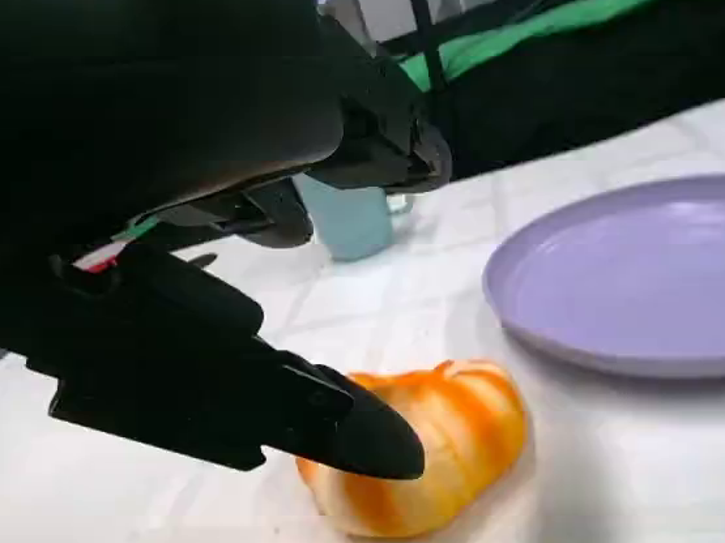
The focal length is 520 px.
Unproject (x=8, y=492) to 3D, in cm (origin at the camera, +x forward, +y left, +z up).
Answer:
(33.6, 24.0, -15.1)

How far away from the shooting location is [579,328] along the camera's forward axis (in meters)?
0.282

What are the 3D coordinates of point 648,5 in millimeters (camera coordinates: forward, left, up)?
(721, -394, 368)

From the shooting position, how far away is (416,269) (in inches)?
16.79

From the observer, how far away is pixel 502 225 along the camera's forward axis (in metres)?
0.449

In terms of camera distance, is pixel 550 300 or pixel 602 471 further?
pixel 550 300

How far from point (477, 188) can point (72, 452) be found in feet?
1.430

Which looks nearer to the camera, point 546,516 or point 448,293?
point 546,516

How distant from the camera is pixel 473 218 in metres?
0.482

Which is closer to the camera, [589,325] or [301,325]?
[589,325]

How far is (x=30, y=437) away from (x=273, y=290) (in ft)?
0.766

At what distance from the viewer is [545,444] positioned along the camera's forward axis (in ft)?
0.738

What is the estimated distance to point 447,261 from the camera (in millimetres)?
421

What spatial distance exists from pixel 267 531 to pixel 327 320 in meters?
0.187

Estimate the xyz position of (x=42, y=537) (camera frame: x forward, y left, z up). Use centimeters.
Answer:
(28.5, 18.4, -15.4)

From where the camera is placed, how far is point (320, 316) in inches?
16.24

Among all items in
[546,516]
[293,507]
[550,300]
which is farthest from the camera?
[550,300]

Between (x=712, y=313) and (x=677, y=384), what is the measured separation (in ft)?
0.176

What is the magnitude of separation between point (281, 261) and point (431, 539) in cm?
39.2

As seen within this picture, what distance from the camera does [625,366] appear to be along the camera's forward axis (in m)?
0.220

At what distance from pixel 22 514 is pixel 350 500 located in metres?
0.246

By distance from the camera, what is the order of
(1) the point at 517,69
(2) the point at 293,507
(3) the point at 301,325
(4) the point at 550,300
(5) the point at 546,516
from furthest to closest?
(1) the point at 517,69
(3) the point at 301,325
(4) the point at 550,300
(2) the point at 293,507
(5) the point at 546,516

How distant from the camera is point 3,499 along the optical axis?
1.088 feet
